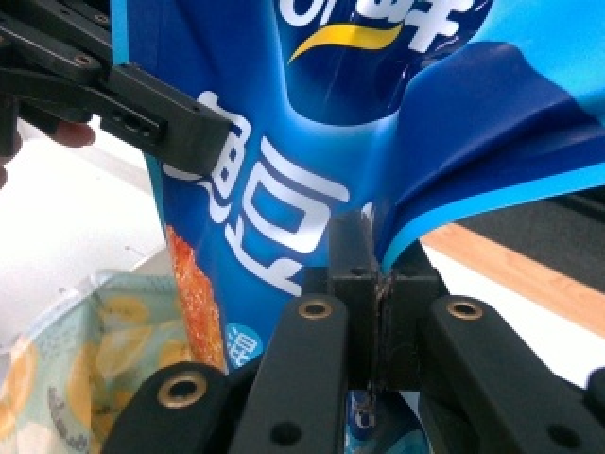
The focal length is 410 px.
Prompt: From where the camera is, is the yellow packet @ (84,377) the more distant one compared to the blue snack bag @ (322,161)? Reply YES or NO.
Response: YES.

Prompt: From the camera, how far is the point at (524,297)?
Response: That's 39.1 cm.

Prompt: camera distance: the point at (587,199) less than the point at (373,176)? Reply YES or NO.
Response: NO.

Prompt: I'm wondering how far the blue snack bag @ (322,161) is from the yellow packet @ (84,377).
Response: Roughly 15.0 cm in a straight line.

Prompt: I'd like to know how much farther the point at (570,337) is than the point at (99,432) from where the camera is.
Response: I'd say 13.9 cm.

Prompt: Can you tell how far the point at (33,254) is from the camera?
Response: Depth: 37.2 cm.

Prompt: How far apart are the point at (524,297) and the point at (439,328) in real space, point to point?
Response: About 38.3 cm apart.

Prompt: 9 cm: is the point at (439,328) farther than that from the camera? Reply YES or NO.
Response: NO.

